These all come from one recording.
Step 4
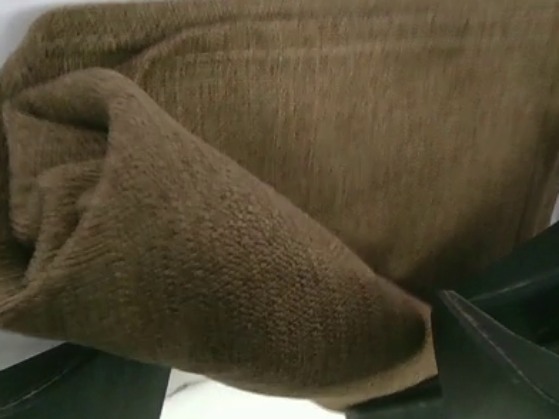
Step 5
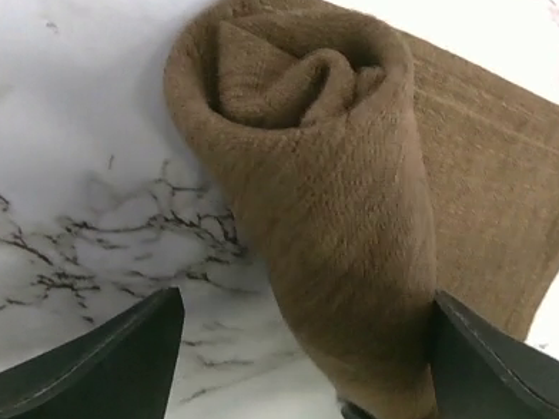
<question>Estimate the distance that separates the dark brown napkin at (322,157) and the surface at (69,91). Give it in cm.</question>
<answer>5.7 centimetres.</answer>
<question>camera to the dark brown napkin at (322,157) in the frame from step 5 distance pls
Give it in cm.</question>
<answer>11.8 centimetres.</answer>
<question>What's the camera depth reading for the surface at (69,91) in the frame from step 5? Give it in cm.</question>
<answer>12.6 centimetres.</answer>
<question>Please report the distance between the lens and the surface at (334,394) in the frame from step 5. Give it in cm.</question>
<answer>20.7 centimetres.</answer>
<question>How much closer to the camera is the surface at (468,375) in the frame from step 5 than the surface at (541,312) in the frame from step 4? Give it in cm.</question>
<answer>6.3 centimetres.</answer>
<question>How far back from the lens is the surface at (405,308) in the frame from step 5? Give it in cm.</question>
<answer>13.6 centimetres.</answer>
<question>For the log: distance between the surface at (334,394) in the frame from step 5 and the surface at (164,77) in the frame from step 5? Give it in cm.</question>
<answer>13.4 centimetres.</answer>
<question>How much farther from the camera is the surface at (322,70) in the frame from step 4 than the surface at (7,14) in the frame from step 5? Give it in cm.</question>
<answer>2.9 centimetres.</answer>
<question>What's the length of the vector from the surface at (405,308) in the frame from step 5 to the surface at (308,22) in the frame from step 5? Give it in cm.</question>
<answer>7.3 centimetres.</answer>
